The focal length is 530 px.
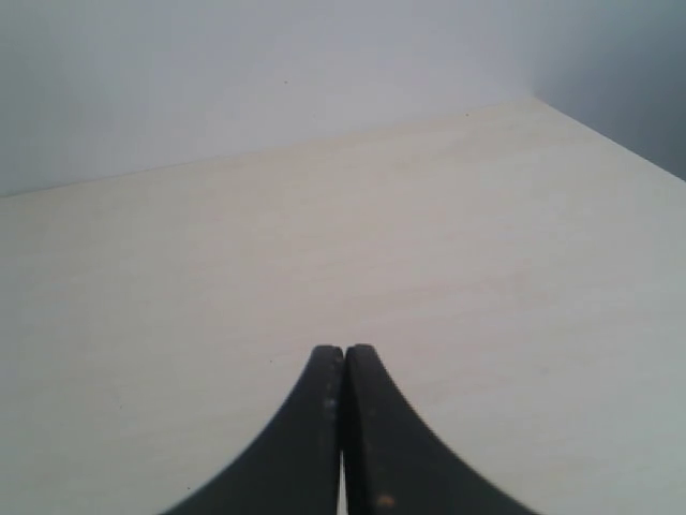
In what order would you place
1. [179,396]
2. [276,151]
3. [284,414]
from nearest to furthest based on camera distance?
[284,414], [179,396], [276,151]

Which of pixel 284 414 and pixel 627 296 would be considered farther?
pixel 627 296

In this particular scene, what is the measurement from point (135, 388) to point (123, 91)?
38.0 cm

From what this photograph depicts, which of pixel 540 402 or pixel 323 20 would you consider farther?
pixel 323 20

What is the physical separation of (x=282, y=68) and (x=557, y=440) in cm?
49.6

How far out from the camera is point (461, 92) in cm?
70.3

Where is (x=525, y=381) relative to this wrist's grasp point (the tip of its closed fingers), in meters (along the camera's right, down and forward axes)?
(0.117, 0.059, 0.221)

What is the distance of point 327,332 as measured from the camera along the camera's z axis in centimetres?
39.5

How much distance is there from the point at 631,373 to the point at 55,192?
0.616 m

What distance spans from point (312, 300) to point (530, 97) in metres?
0.480

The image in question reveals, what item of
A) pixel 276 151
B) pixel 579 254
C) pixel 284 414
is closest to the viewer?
pixel 284 414

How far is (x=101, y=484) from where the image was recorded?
12.15 inches

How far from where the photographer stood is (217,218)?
0.551m

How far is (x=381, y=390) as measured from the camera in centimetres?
9.5

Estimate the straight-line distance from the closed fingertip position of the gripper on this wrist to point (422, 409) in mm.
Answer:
229

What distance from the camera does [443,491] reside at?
2.58 inches

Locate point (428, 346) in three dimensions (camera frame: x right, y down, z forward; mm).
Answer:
(61, 77, 374)

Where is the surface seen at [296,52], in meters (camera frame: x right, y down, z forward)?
(-0.053, -0.218, 0.626)

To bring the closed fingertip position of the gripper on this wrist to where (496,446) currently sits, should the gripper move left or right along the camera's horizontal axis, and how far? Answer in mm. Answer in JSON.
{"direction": "right", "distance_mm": 88}

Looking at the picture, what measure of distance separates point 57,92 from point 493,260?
19.84 inches

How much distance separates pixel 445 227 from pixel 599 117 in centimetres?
42.4

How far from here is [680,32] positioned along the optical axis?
72.1cm

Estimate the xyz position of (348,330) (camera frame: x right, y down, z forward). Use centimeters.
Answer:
(0.6, 7.0, 39.4)

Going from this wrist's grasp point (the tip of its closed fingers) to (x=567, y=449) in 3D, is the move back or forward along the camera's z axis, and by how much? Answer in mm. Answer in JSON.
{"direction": "forward", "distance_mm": 181}

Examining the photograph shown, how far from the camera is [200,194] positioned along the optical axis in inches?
23.48

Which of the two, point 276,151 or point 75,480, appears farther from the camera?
point 276,151

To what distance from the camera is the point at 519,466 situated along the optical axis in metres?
0.296
